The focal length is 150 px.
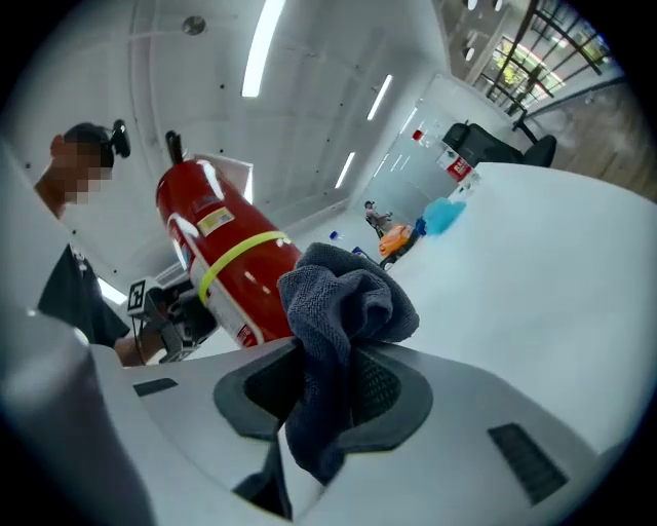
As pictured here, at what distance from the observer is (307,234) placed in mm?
4735

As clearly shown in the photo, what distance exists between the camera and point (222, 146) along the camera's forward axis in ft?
6.630

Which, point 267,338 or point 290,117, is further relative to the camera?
point 290,117

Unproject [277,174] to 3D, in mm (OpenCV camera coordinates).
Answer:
(-1218, -2207, 3584)

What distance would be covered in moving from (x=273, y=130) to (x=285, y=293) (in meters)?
3.750

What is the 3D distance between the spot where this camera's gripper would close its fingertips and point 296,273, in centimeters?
4.8

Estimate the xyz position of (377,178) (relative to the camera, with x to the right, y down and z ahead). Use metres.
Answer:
(1.734, -2.746, 4.694)

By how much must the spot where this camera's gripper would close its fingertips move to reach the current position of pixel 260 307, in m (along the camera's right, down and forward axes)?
(-0.050, -0.012, 0.020)

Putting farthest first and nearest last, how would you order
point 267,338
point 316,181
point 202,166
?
point 316,181 > point 202,166 > point 267,338

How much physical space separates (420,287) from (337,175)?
20.461ft

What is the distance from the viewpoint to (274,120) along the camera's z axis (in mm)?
2354

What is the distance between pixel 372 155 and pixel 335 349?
572.4cm

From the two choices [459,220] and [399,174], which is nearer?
[459,220]

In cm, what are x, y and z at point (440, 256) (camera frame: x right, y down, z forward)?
(22.6, -0.8, 26.3)

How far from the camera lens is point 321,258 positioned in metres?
0.096

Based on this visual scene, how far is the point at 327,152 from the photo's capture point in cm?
428.0

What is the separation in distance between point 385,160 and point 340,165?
5.511 feet

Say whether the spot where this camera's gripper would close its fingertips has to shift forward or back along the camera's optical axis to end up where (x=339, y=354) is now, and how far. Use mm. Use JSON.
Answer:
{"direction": "back", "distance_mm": 29}

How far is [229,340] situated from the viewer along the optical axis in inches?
106.64

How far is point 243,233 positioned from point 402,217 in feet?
18.037

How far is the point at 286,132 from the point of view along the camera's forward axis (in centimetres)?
277.2

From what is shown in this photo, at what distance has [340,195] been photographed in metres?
5.606

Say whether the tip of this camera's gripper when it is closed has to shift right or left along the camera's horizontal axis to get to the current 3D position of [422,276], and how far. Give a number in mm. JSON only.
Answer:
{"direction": "right", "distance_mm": 198}

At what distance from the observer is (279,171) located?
3552 millimetres

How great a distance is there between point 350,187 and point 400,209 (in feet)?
6.743

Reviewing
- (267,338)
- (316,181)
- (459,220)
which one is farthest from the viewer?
(316,181)

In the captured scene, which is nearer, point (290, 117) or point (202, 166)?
point (202, 166)
